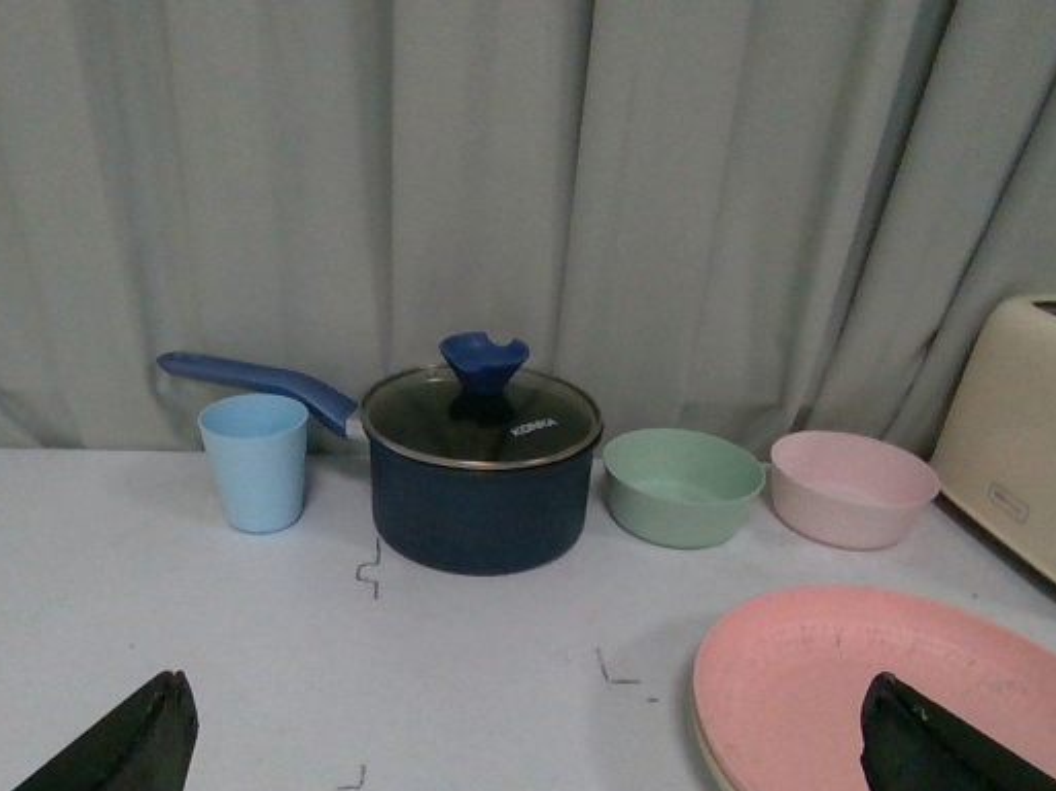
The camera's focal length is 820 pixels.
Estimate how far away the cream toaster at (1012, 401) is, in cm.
59.2
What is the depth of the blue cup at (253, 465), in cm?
60.0
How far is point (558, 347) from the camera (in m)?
0.631
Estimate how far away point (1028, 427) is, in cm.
56.9
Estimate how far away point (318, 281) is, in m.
0.605
